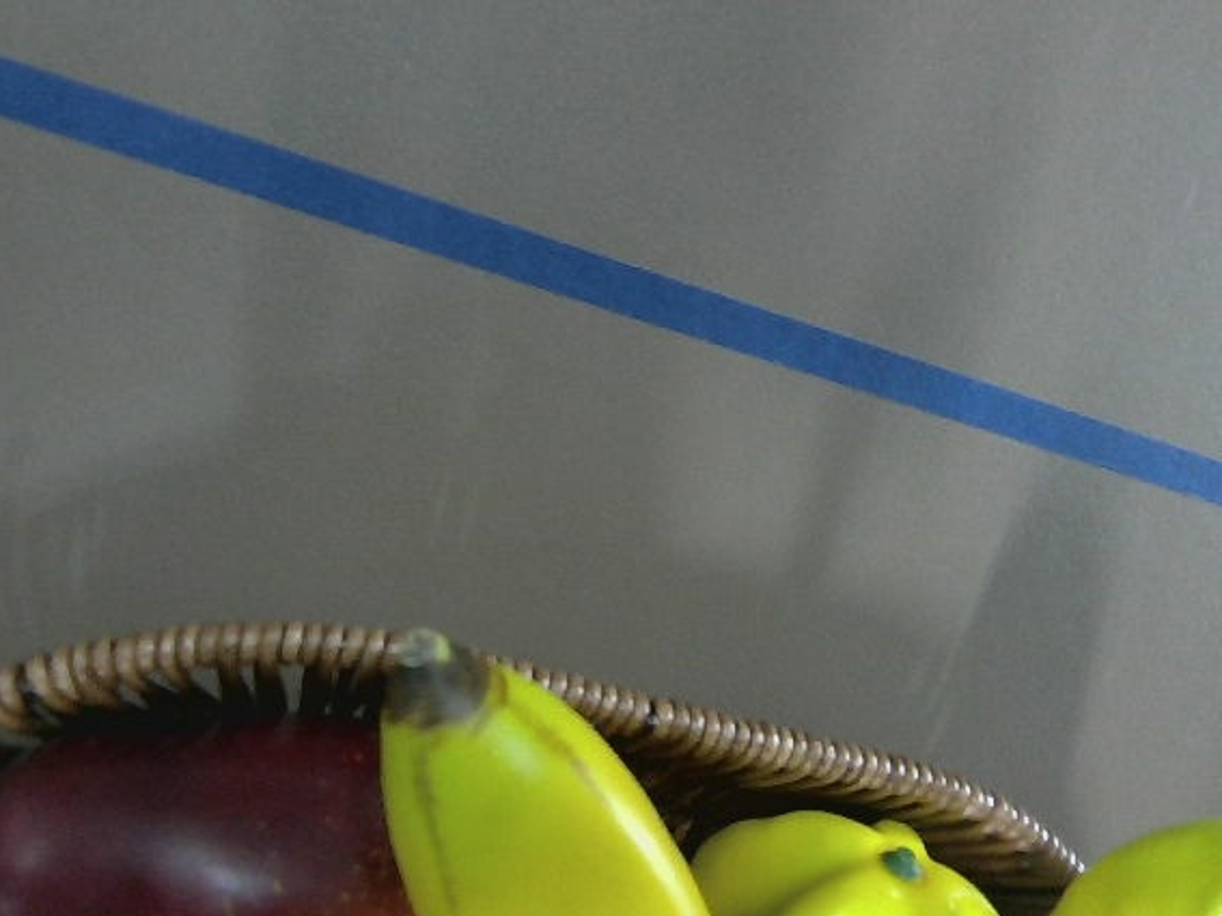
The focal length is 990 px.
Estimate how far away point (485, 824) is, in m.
0.122
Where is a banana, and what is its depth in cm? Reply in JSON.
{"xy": [554, 891], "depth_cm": 12.3}
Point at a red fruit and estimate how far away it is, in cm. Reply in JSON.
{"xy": [214, 865], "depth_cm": 14.9}
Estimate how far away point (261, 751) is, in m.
0.162
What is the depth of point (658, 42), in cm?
19.6
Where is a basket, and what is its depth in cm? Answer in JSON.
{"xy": [712, 768], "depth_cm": 18.9}
